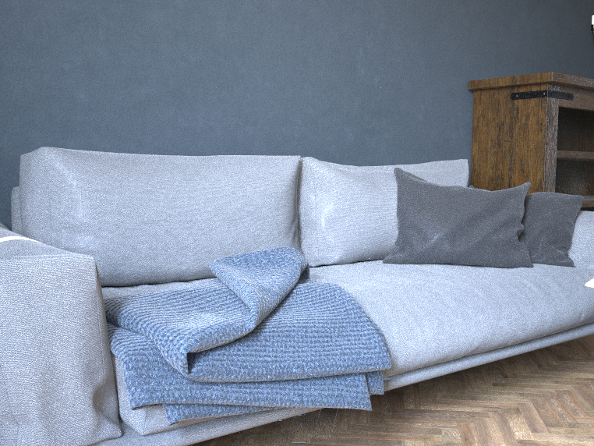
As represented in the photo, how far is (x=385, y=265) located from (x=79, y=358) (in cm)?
130

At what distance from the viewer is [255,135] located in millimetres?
2561

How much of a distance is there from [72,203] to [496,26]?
7.78ft

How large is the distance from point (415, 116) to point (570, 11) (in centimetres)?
137

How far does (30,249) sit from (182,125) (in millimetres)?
1104

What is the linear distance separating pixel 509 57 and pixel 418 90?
2.25 ft

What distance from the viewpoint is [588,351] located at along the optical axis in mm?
2845

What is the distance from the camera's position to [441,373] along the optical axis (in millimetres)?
1853

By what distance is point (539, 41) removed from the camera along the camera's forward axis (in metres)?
3.57

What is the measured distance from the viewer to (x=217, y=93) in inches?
96.6

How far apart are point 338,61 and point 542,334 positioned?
4.38 ft

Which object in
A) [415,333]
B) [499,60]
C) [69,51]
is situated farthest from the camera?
[499,60]

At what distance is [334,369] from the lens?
1.51 metres

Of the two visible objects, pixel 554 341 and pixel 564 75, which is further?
pixel 564 75

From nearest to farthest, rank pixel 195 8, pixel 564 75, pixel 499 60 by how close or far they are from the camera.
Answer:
pixel 195 8 < pixel 564 75 < pixel 499 60

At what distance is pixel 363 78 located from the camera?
286 centimetres

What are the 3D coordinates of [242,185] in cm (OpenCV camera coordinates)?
(-17, -11, 211)

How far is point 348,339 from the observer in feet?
5.25

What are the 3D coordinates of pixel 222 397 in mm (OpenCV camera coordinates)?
(-144, 339, 1355)

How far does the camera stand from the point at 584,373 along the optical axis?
253 centimetres

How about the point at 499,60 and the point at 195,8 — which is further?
the point at 499,60

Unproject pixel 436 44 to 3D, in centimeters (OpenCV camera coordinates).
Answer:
(63, -81, 311)
